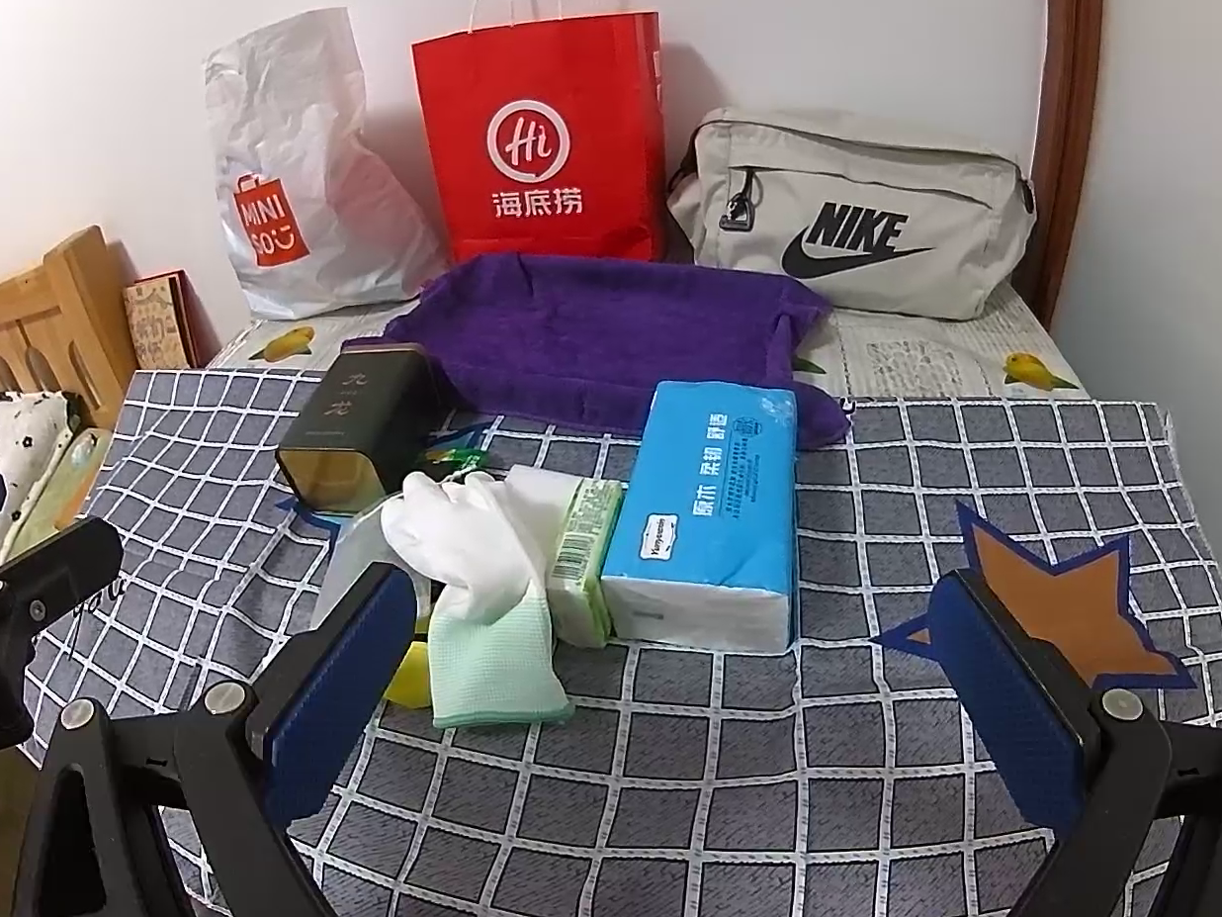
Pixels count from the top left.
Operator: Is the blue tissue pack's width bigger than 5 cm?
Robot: yes
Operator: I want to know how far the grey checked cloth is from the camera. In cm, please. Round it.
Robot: 20 cm
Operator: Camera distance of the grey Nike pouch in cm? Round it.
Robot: 52 cm
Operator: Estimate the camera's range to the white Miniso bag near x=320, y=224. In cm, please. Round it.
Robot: 51 cm
